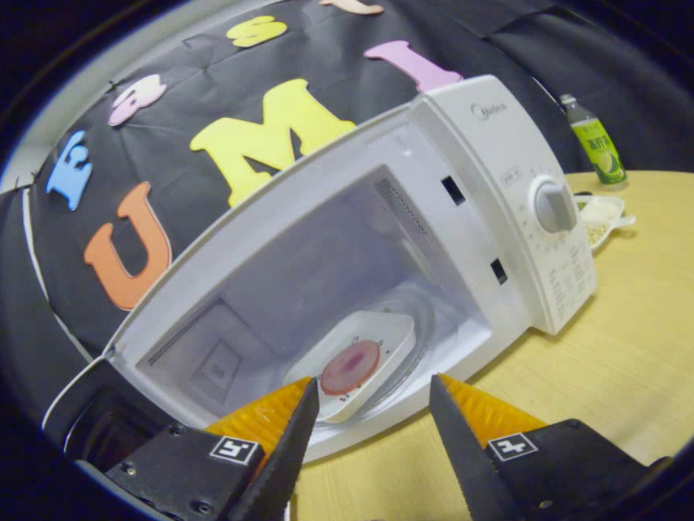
The distance from the camera to the microwave oven at [491, 193] comes out to fifteen centimetres.
The surface at [178, 145] is at a depth of fifty-one centimetres.
Seen from the camera, the surface at [354, 109] lies at a depth of fifty-three centimetres.
When the surface at [234, 170] and the surface at [451, 127] are compared by camera distance, the farther is the surface at [234, 170].
Looking through the camera, the surface at [225, 175] is about fifty-four centimetres away.
In camera coordinates, the surface at [482, 140] has a depth of fourteen centimetres.
